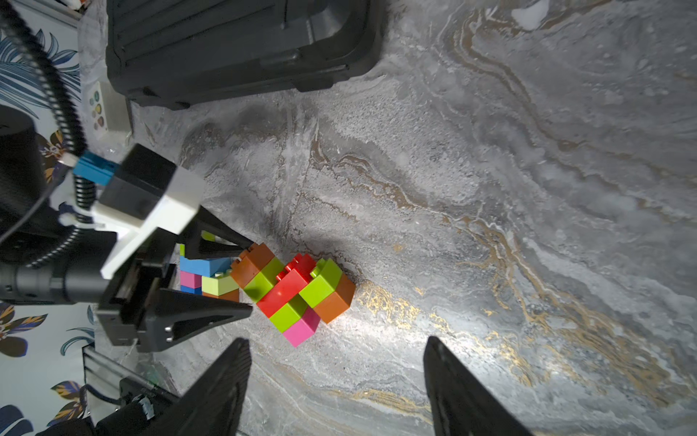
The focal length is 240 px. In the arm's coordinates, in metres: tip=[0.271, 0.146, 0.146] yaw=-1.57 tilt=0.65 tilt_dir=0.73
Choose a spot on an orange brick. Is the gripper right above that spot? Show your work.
Orange brick: pixel (335, 305)
Spot straight below the gripper: (409, 276)
Gap right in the picture ≈ -0.059 m
Gap up in the picture ≈ -0.024 m
Picture right, in the arm's axes = (cos(yaw), sin(yaw)) = (cos(-1.57), sin(-1.57)) = (0.001, -1.000)
Picture up, in the arm's axes = (-sin(yaw), cos(yaw)) = (1.000, 0.001)
Move = gap right * picture right + gap up * picture up = -0.059 * (0.001, -1.000) + (-0.024) * (1.000, 0.001) = (-0.024, 0.059) m
New position = tip + move = (0.271, 0.146) + (-0.024, 0.059) = (0.247, 0.205) m
Length of the move = sqrt((-0.024)^2 + 0.059^2) = 0.064 m
Lined up (within 0.02 m)? 0.064 >= 0.02, so no
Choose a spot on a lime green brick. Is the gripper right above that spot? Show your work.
Lime green brick: pixel (262, 283)
Spot straight below the gripper: (409, 276)
Gap right in the picture ≈ -0.128 m
Gap up in the picture ≈ -0.012 m
Picture right, in the arm's axes = (cos(yaw), sin(yaw)) = (cos(-1.57), sin(-1.57)) = (0.001, -1.000)
Picture up, in the arm's axes = (-sin(yaw), cos(yaw)) = (1.000, 0.001)
Move = gap right * picture right + gap up * picture up = -0.128 * (0.001, -1.000) + (-0.012) * (1.000, 0.001) = (-0.012, 0.128) m
New position = tip + move = (0.271, 0.146) + (-0.012, 0.128) = (0.259, 0.274) m
Length of the move = sqrt((-0.012)^2 + 0.128^2) = 0.129 m
Lined up (within 0.02 m)? 0.129 >= 0.02, so no
